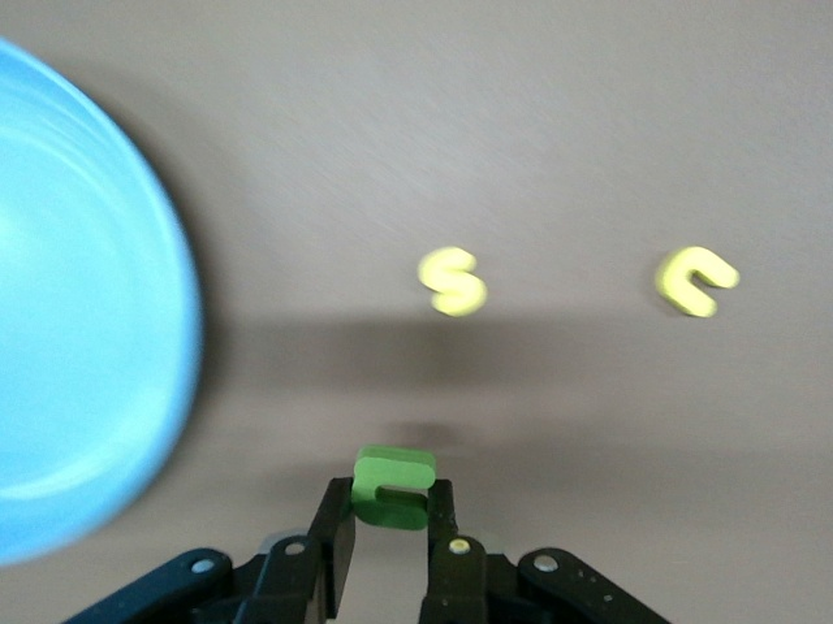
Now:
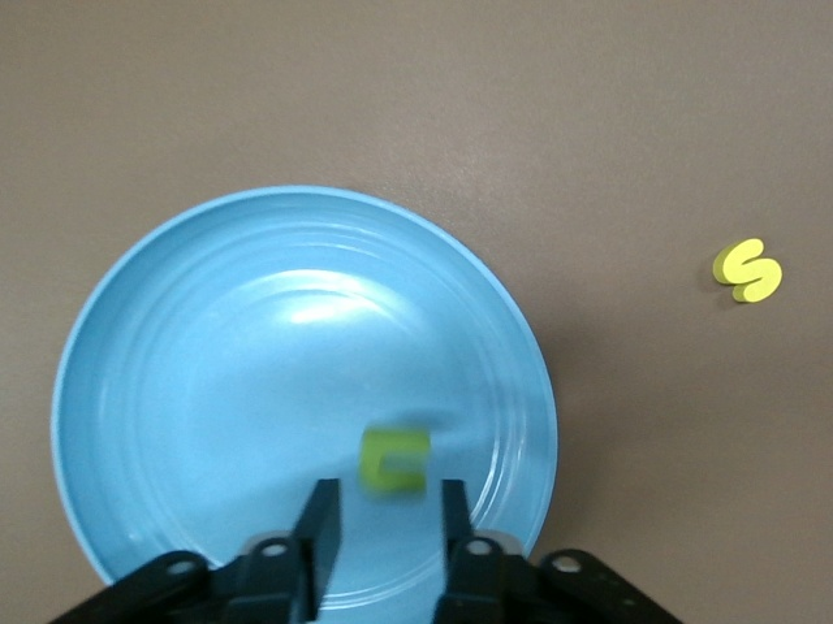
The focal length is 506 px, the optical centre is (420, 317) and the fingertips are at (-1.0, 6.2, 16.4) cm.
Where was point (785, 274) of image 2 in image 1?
[490, 297]
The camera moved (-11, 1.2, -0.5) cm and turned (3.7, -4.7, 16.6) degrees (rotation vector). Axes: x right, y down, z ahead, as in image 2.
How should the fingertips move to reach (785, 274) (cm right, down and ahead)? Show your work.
In image 1: (490, 297)
Lens distortion: small
Without the rotation = (490, 297) rotated by (-3.7, 4.7, -16.6) degrees = (528, 304)
Parallax in x = 528 − 785 = -257 px
Pixels from centre = 528 − 420 = 108 px
Depth = (focal length × move right − pixels from centre × move ahead) / parallax = (506 × (-11) − 108 × (-0.5)) / (-257) = (-5566 − (-54)) / (-257) = -5512 / (-257) = 21.4 cm
Right of the camera ≈ 15.6 cm
Down from the camera ≈ -1.8 cm
Offset = (right, down, depth) − fingertips = (15.6, -1.8, 21.4) − (-1.0, 6.2, 16.4) = (16.6, -8.0, 5.0) cm
Between the fingers? no
